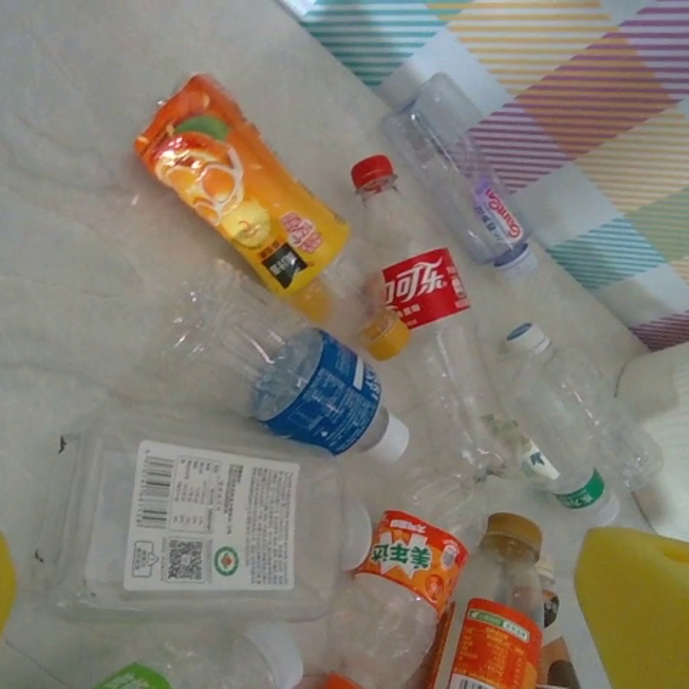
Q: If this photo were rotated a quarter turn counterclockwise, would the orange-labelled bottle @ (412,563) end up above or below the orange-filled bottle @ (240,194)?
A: above
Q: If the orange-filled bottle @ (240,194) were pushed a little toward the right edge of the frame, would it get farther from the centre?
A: no
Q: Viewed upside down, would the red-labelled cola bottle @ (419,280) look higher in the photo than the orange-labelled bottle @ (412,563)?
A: no
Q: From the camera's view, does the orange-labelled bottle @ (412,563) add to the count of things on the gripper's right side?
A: yes
